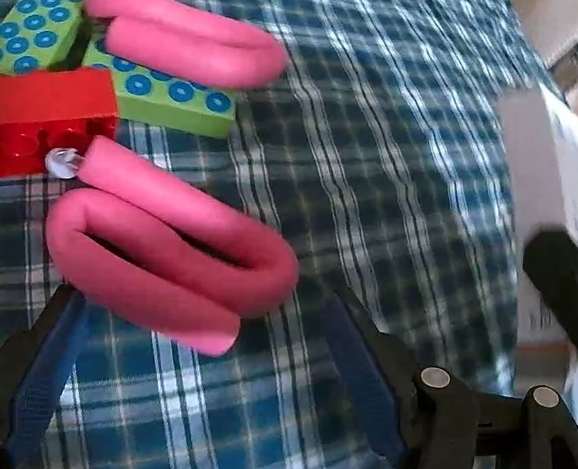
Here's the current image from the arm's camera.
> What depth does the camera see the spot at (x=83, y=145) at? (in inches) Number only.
4.5
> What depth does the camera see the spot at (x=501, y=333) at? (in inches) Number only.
7.6
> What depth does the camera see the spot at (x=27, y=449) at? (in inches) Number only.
2.4
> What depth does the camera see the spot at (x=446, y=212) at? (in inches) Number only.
8.0
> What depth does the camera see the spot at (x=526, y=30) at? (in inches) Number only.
18.8
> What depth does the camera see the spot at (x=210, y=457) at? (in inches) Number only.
4.6
